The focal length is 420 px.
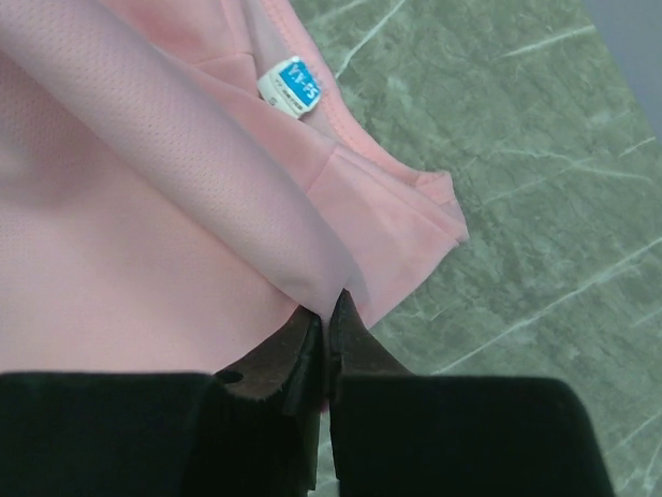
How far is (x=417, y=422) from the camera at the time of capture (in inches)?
1.24

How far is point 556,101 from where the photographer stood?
0.244 m

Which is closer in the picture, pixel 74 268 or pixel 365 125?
pixel 74 268

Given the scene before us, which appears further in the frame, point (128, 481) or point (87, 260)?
point (87, 260)

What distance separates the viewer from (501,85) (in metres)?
0.235

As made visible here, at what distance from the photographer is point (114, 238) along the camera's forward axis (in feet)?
0.535

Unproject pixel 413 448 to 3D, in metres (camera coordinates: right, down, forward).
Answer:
(0.006, 0.014, 0.030)

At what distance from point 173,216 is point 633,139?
275 mm

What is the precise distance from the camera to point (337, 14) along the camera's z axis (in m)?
0.212

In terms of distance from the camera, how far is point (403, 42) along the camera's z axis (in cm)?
22.0

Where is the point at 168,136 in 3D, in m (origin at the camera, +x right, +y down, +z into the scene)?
(-0.041, -0.028, 0.108)

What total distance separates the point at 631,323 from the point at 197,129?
0.292 m

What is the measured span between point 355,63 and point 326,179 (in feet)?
0.226

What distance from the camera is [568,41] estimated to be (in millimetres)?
242

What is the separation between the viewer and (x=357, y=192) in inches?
7.75

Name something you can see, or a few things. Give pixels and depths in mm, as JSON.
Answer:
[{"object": "small blue-and-white label", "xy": [291, 85], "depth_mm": 190}]

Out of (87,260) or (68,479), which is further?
(87,260)

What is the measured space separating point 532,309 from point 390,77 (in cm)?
15.9
